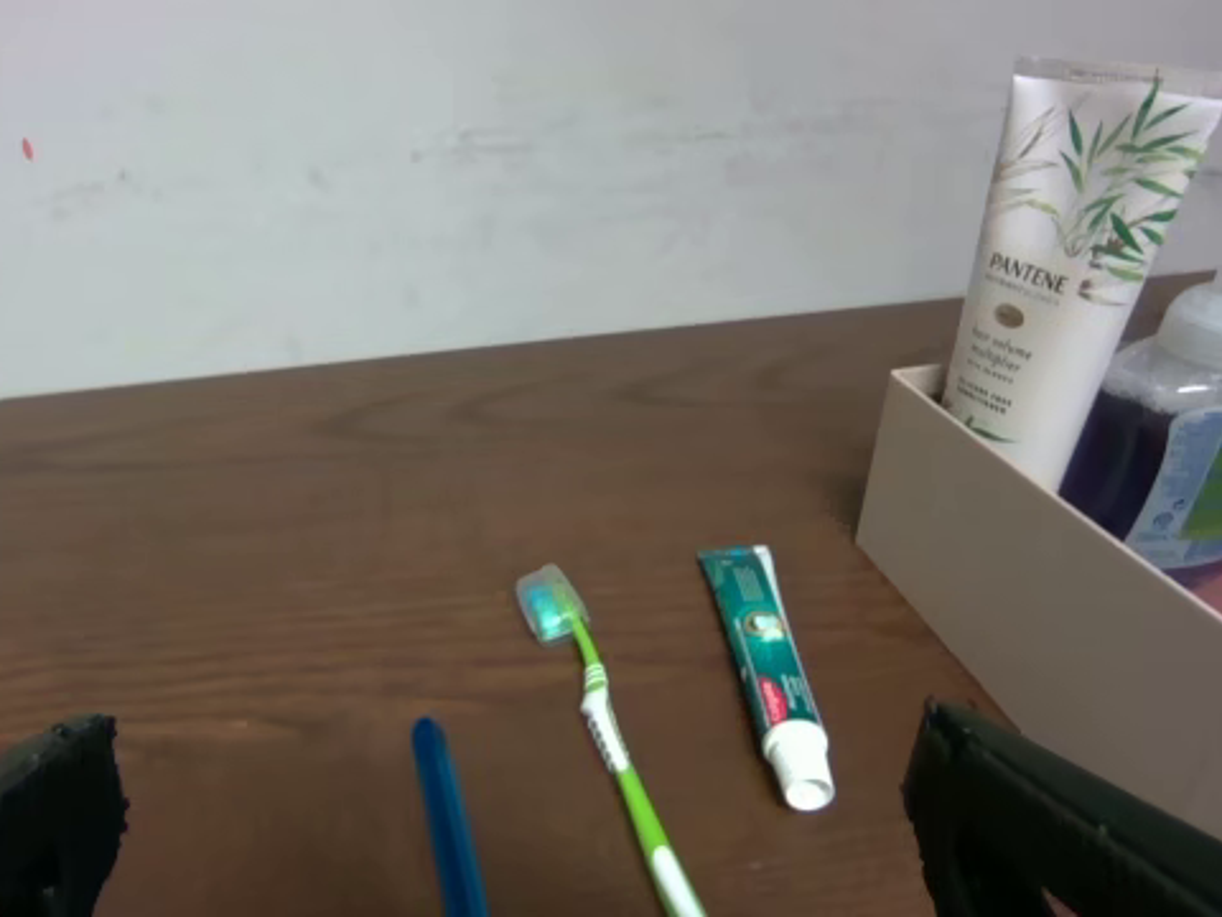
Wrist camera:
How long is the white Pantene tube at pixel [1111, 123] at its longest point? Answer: Maybe 0.129 m.
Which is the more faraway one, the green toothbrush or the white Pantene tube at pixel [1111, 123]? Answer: Looks like the green toothbrush.
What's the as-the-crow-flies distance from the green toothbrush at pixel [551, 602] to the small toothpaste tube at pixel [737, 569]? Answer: Straight line: 0.084 m.
